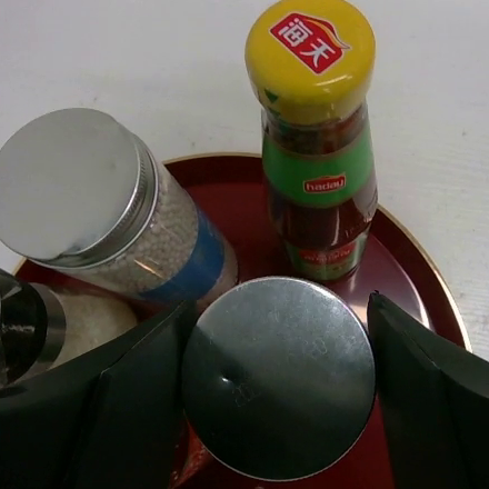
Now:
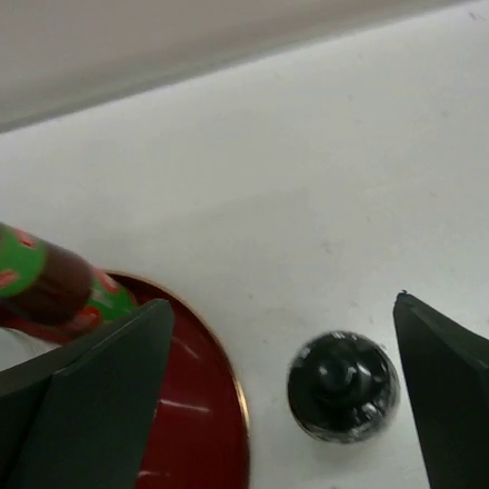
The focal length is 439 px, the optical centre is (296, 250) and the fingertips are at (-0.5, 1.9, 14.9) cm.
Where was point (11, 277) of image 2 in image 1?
[337, 184]
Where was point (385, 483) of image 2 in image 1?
out of view
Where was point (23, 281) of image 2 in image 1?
[342, 194]
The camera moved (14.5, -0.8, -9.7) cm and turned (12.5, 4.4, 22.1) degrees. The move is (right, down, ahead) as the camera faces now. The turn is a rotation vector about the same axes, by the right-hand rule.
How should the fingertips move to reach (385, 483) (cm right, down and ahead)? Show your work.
In image 1: out of view, so can't triangulate
Depth by eye ≈ 30.1 cm
Right of the camera ≈ 6.1 cm
Down from the camera ≈ 16.2 cm
From the fingertips = (right, down, depth) - fingertips = (6.1, 16.2, 30.1) - (-0.5, 1.9, 14.9) = (6.6, 14.3, 15.2) cm
Would the fingertips close on that exact spot? no
